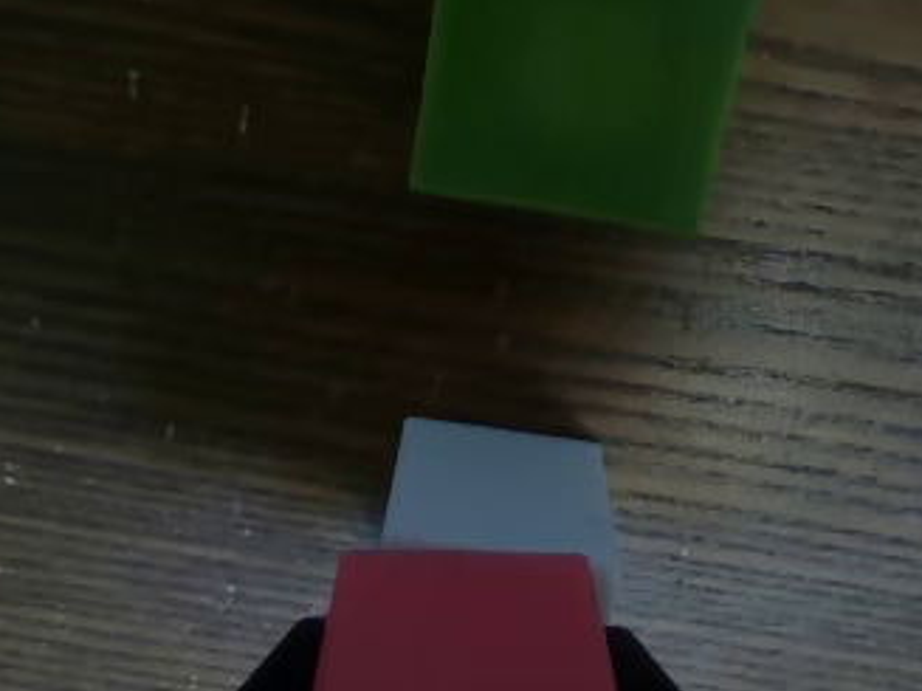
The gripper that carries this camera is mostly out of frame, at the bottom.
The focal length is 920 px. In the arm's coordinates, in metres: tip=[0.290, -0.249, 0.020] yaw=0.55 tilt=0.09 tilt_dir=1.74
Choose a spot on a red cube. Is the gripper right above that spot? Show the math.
Red cube: pixel (469, 675)
Where the gripper would land: (460, 514)
Error right in the picture ≈ 0.002 m
Error up in the picture ≈ 0.014 m, after correcting for the viewing angle (in raw pixels, the point is below the landing spot)
Picture right, in the arm's axes = (cos(yaw), sin(yaw)) = (cos(0.55), sin(0.55)) = (0.853, 0.523)
Picture up, in the arm's axes = (-sin(yaw), cos(yaw)) = (-0.523, 0.853)
Move = error right × picture right + error up × picture up = 0.002 × (0.853, 0.523) + 0.014 × (-0.523, 0.853) = (-0.006, 0.013) m
New position = tip + move = (0.290, -0.249) + (-0.006, 0.013) = (0.284, -0.236) m
Length of the move = √((-0.006)² + 0.013²) = 0.014 m
Lined up (within 0.02 m)? 0.014 < 0.02, so yes
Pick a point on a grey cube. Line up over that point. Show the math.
Grey cube: pixel (506, 511)
Where the gripper would land: (460, 514)
Error right in the picture ≈ 0.006 m
Error up in the picture ≈ 0.012 m
Picture right, in the arm's axes = (cos(yaw), sin(yaw)) = (cos(0.55), sin(0.55)) = (0.853, 0.523)
Picture up, in the arm's axes = (-sin(yaw), cos(yaw)) = (-0.523, 0.853)
Move = error right × picture right + error up × picture up = 0.006 × (0.853, 0.523) + 0.012 × (-0.523, 0.853) = (-0.001, 0.013) m
New position = tip + move = (0.290, -0.249) + (-0.001, 0.013) = (0.289, -0.236) m
Length of the move = √((-0.001)² + 0.013²) = 0.013 m
Lined up to begin with (within 0.02 m)? 0.013 < 0.02, so yes
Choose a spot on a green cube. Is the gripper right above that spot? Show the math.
Green cube: pixel (590, 43)
Where the gripper would land: (460, 514)
Error right in the picture ≈ 0.011 m
Error up in the picture ≈ 0.065 m
Picture right, in the arm's axes = (cos(yaw), sin(yaw)) = (cos(0.55), sin(0.55)) = (0.853, 0.523)
Picture up, in the arm's axes = (-sin(yaw), cos(yaw)) = (-0.523, 0.853)
Move = error right × picture right + error up × picture up = 0.011 × (0.853, 0.523) + 0.065 × (-0.523, 0.853) = (-0.025, 0.061) m
New position = tip + move = (0.290, -0.249) + (-0.025, 0.061) = (0.265, -0.188) m
Length of the move = √((-0.025)² + 0.061²) = 0.066 m
Lined up (within 0.02 m)? 0.066 ≥ 0.02, so no
